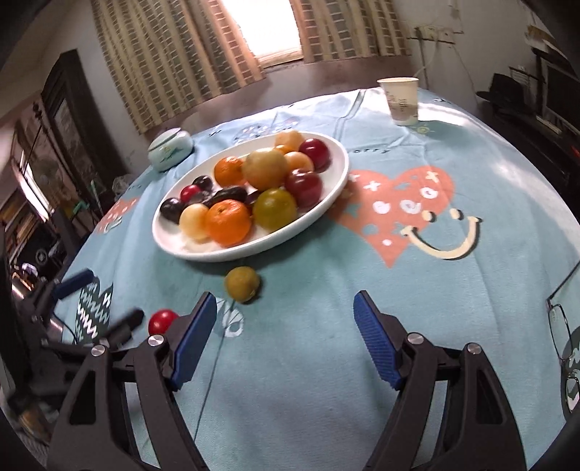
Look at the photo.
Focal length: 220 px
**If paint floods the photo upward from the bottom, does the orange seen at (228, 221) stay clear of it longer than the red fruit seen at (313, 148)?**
No

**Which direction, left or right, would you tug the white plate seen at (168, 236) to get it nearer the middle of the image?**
Right

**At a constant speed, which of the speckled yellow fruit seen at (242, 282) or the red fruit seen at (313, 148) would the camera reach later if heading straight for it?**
The red fruit

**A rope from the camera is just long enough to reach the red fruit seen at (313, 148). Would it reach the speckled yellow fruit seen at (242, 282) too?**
Yes

